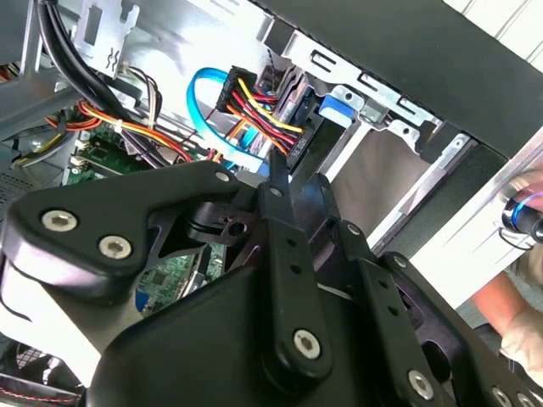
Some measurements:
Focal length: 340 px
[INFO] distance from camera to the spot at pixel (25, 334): 7.4 centimeters
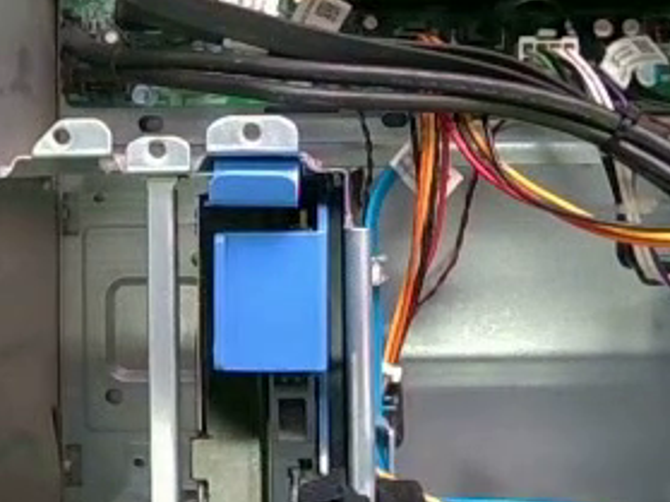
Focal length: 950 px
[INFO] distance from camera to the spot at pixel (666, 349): 33.8 centimeters
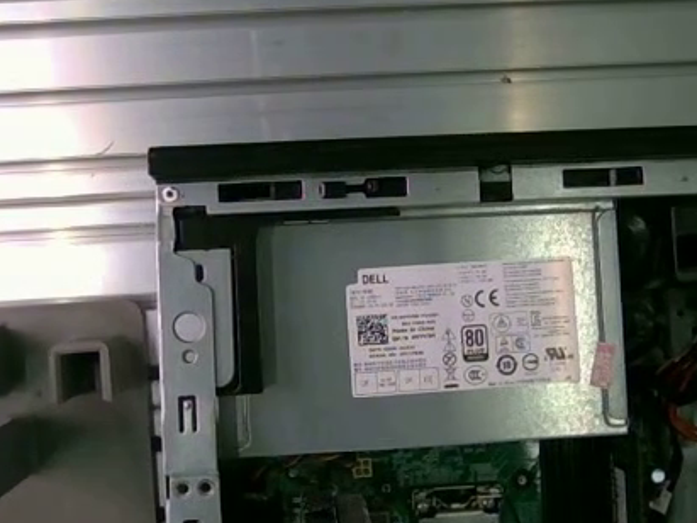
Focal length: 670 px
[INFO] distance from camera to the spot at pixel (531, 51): 40.0 centimeters
